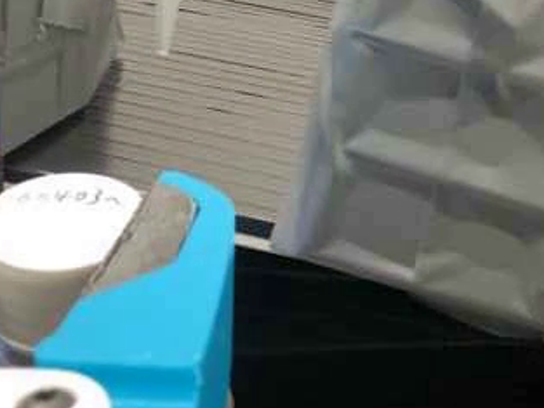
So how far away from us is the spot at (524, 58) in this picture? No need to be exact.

20 centimeters.

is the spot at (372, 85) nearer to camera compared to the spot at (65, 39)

Yes.

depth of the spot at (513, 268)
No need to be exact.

23 centimeters.

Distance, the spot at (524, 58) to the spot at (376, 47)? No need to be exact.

4 centimeters.

